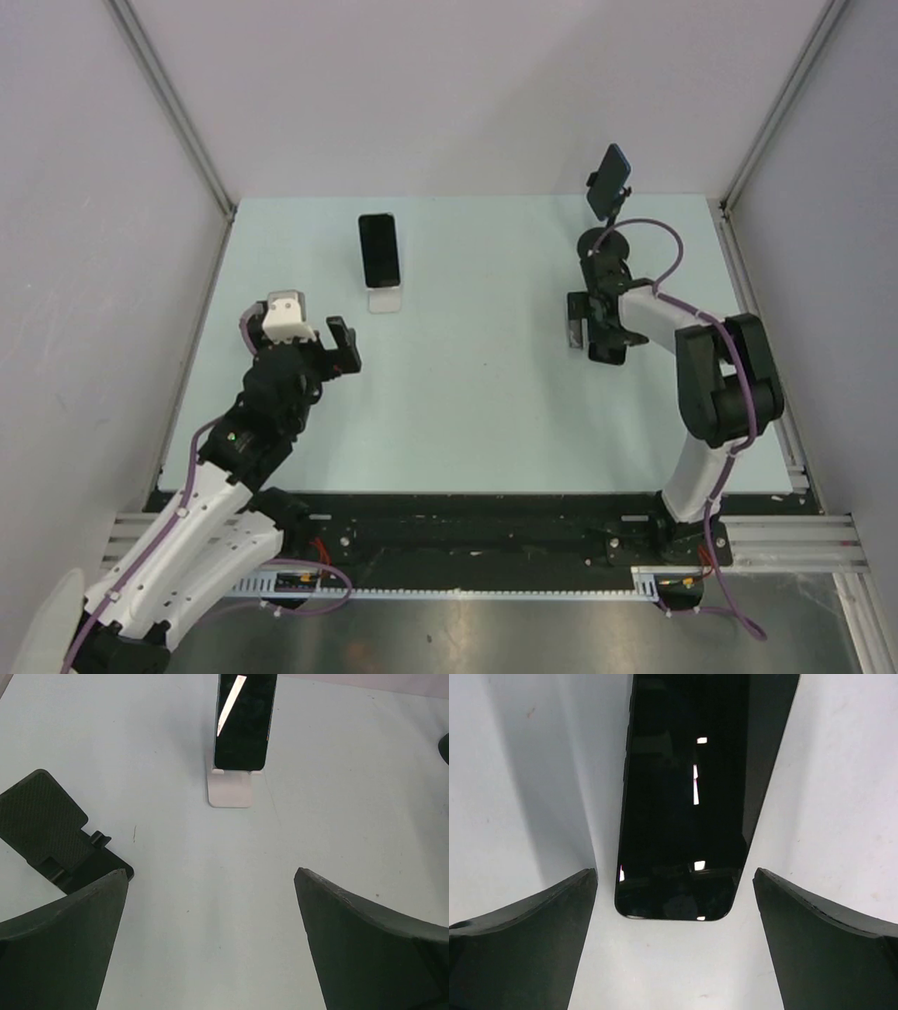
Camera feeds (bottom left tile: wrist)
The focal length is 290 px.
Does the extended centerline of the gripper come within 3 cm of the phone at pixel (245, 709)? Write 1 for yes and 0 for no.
0

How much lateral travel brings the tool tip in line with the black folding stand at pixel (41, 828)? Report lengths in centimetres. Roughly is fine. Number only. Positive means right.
-16

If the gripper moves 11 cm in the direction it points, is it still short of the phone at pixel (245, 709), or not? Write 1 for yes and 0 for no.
1

